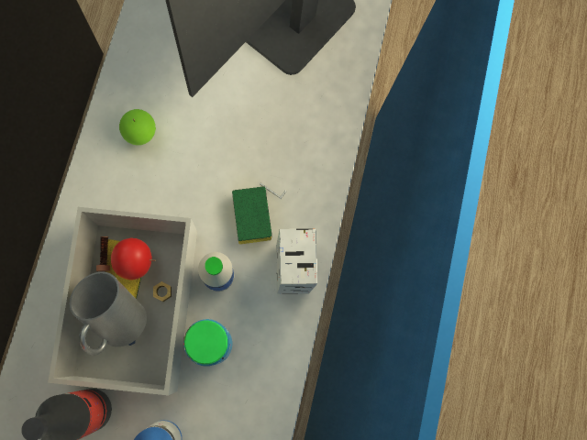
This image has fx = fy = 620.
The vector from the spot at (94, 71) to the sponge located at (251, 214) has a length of 131 cm.
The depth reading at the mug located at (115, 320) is 100 cm.
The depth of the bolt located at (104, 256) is 111 cm.
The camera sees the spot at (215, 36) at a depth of 100 cm.
